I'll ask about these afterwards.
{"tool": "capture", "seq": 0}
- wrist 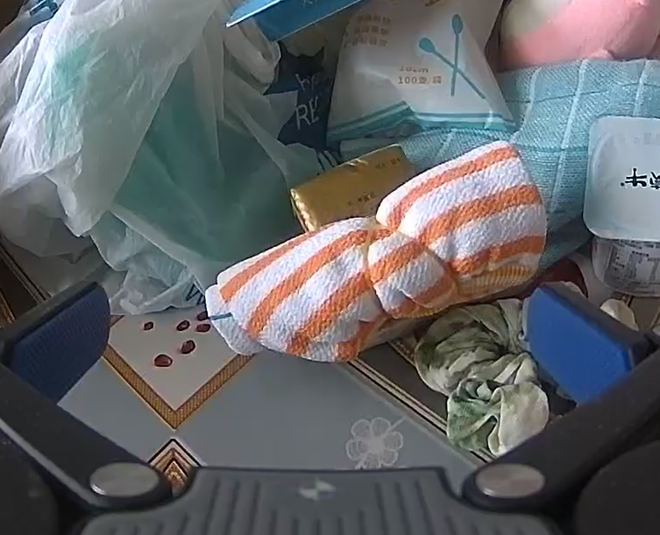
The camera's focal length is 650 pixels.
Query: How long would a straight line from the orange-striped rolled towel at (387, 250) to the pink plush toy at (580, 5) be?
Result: The distance is about 19.2 centimetres.
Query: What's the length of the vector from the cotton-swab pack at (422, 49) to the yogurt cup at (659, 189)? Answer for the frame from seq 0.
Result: ~14.8 centimetres
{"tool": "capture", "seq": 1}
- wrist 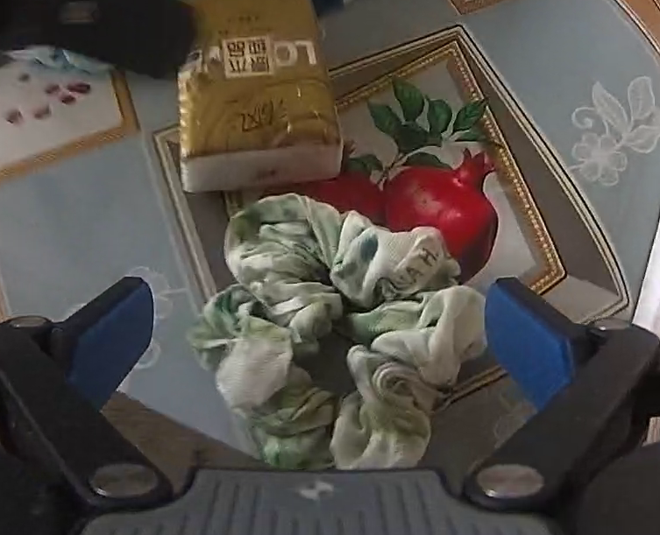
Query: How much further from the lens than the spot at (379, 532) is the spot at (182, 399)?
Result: The spot at (182, 399) is farther by 15.9 centimetres.
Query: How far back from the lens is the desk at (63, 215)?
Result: I'd estimate 23.7 centimetres.
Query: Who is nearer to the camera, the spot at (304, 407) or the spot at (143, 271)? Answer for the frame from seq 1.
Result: The spot at (304, 407) sits closer.
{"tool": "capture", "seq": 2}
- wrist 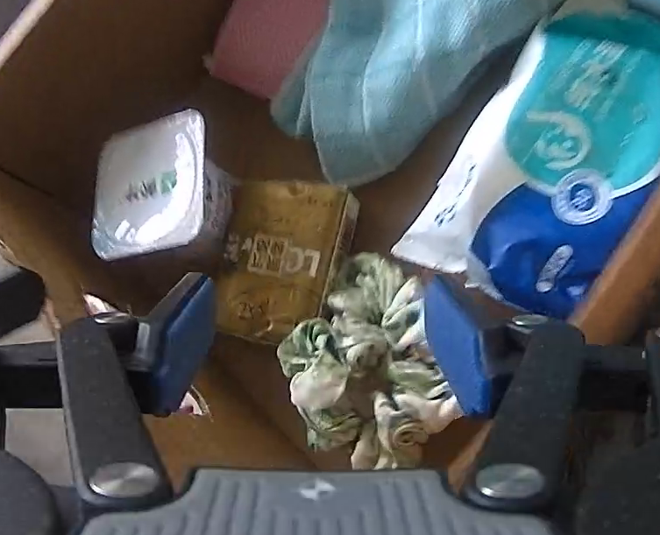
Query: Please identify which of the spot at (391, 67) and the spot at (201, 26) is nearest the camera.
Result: The spot at (391, 67) is closest.
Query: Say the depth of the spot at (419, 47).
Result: 28.7 centimetres.
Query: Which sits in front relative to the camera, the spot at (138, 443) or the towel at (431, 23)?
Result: It's the spot at (138, 443).
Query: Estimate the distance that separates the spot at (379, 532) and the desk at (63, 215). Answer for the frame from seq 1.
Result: I get 21.3 centimetres.
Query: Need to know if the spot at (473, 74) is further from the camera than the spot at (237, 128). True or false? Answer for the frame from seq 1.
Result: True
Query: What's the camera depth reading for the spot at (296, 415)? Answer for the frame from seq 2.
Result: About 29.9 centimetres from the camera.
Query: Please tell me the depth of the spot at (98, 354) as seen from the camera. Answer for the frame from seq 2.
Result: Looks like 8.6 centimetres.
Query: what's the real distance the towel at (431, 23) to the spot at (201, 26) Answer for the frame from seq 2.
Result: Approximately 14.4 centimetres.
